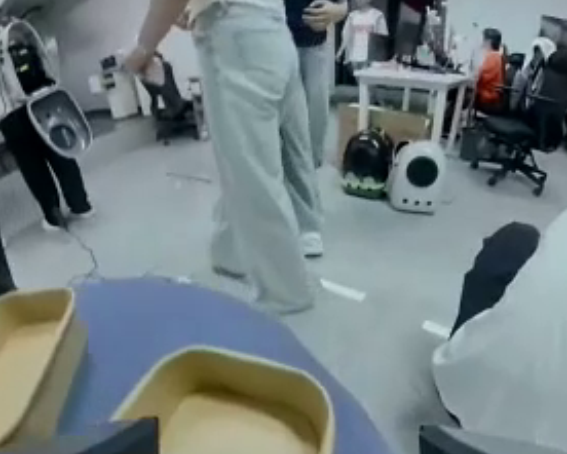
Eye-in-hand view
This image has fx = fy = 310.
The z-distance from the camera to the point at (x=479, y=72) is 95.9 in.
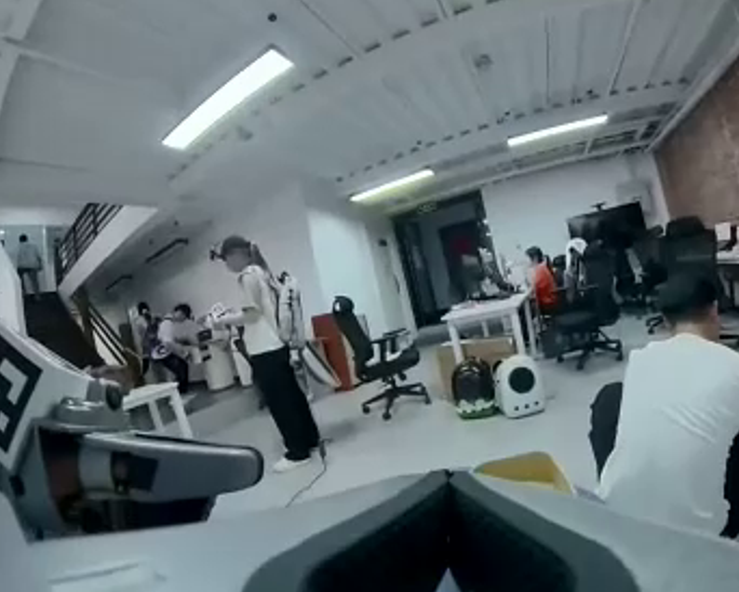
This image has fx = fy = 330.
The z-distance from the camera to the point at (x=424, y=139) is 148.9 in.
